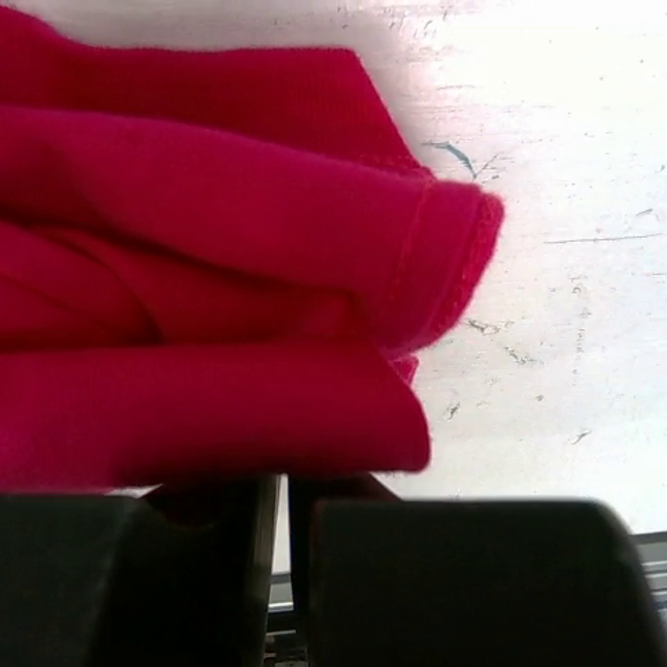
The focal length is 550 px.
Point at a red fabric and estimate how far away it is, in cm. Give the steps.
Pixel: (153, 264)
Edge pixels: (183, 52), (183, 478)
Size in the image = 478 − 52 = 426 px
Actual size ≈ 6.7 cm
Depth = focal length × actual size ÷ size in the image = 550 × 6.7 ÷ 426 = 8.7 cm
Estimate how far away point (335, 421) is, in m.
0.083
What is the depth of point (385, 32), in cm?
8.7
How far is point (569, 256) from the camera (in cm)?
12.3
